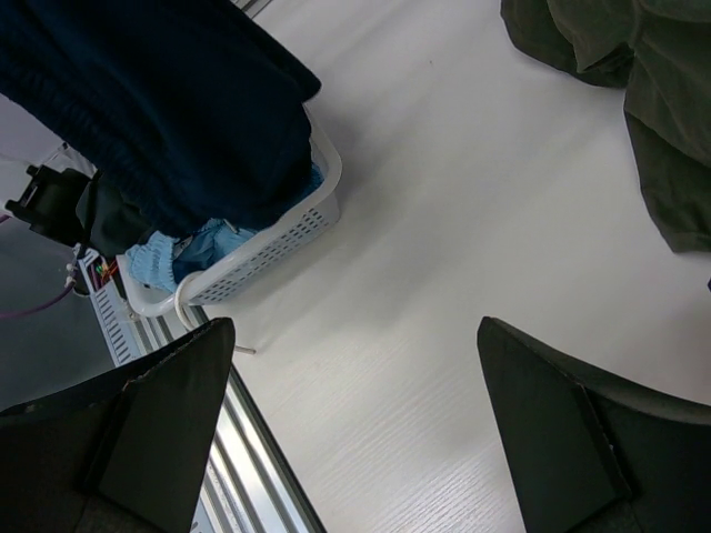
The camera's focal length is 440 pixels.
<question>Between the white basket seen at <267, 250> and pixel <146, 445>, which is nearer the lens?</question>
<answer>That would be pixel <146, 445>.</answer>
